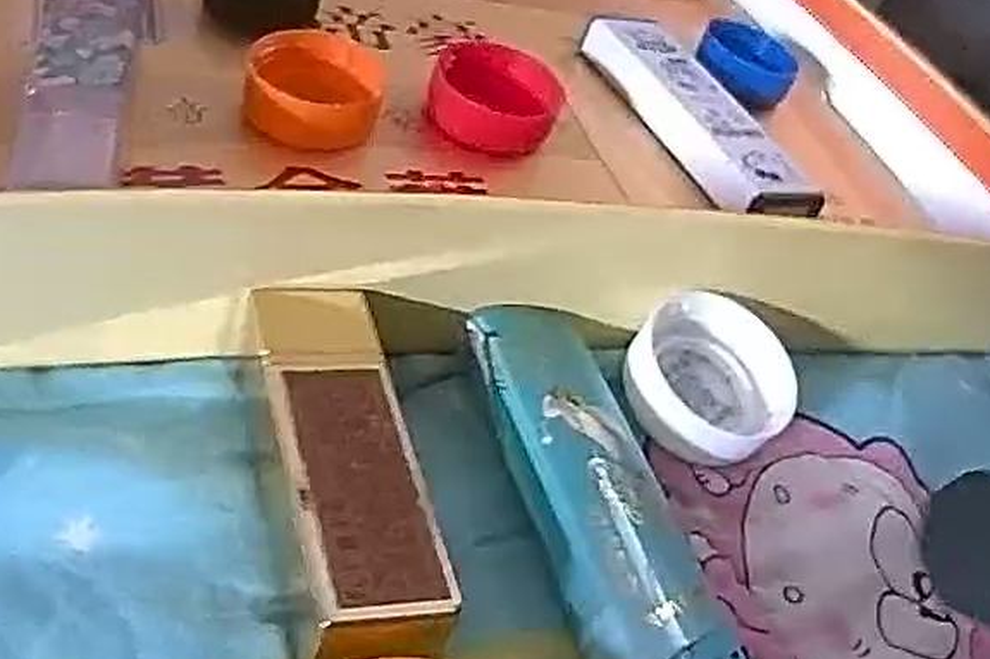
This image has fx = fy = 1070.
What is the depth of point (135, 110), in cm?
21.3
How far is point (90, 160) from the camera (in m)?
0.170
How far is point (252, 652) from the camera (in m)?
0.138
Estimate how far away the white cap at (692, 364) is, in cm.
19.0
